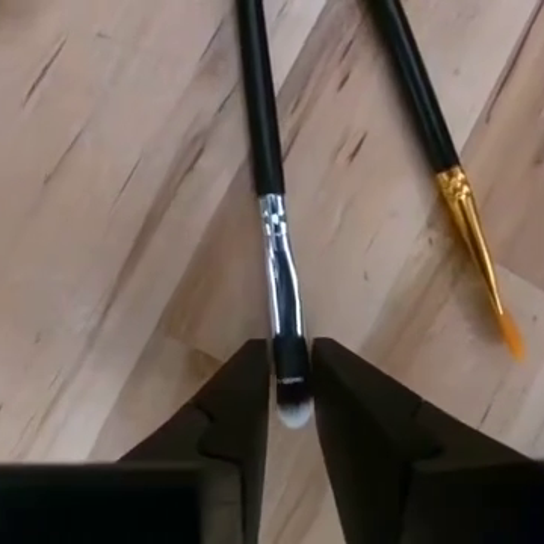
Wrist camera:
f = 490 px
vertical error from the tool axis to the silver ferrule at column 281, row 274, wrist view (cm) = up 2.0
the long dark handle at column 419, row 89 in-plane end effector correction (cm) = right 2.5, up 5.6
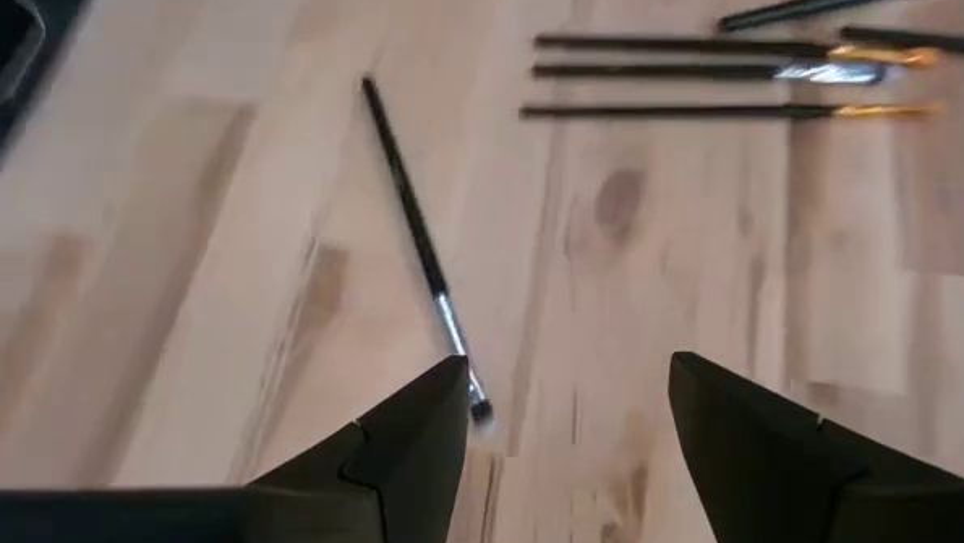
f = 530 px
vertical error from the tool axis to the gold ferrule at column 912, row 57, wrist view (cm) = up 6.8
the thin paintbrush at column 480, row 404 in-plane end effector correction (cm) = left 2.8, down 4.8
